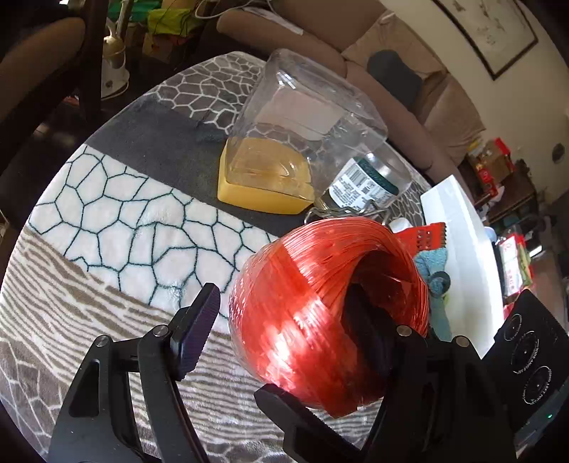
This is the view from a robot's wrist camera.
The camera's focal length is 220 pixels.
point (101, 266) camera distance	110 millimeters
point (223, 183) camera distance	165 millimeters
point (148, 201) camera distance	147 millimeters
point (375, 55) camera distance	846 millimeters
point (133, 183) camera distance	145 millimeters
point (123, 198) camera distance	136 millimeters
